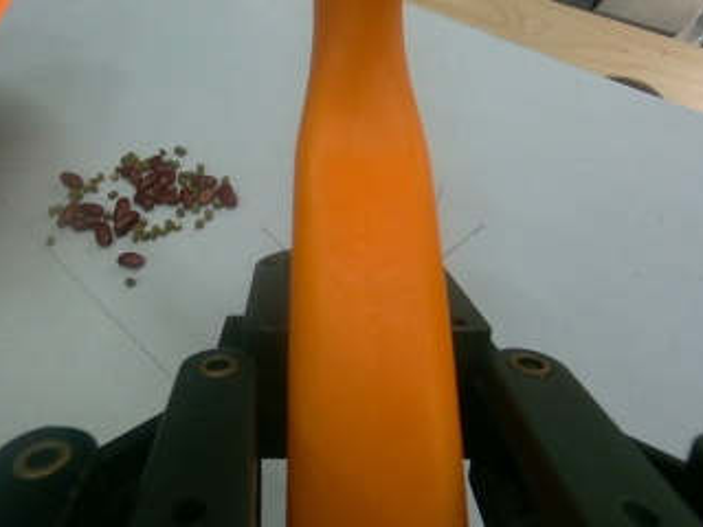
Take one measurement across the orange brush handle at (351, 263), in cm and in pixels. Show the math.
True span ≈ 2.3 cm
Endpoints: (293, 263), (440, 263)
Apparent span = 440 - 293 = 147 px
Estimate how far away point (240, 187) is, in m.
0.263
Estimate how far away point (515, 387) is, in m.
0.068
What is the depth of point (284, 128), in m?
0.287
